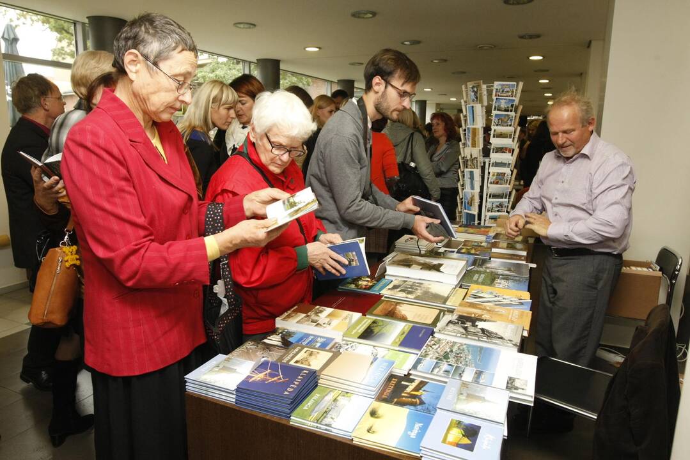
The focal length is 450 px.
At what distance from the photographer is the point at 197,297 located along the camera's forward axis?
4.75 ft

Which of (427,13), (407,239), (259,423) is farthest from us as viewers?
(427,13)

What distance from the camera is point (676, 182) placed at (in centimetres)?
311

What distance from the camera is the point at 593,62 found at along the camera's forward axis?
6.64 m

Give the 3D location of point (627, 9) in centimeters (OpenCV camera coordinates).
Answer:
(189, -148, 304)

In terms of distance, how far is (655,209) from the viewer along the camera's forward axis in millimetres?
3211

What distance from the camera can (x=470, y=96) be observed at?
472 centimetres

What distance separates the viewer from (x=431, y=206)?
2.24 m

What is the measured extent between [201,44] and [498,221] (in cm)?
563

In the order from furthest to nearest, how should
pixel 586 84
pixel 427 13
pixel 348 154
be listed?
pixel 586 84
pixel 427 13
pixel 348 154

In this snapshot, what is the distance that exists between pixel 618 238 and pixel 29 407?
3472 millimetres

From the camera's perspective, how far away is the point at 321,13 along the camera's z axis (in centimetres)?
525

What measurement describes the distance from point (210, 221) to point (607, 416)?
1.33 meters

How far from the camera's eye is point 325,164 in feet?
6.81

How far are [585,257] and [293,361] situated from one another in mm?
1802

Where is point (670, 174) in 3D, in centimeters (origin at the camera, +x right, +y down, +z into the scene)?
(224, -38, 311)

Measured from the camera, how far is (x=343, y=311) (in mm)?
1674

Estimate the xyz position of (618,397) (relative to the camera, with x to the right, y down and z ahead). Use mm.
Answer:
(755, 463, 1250)

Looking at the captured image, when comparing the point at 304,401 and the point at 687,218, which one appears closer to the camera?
the point at 304,401

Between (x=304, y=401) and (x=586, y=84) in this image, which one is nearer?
(x=304, y=401)

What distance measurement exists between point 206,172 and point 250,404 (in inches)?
73.6

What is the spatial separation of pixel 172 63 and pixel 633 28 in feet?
10.4
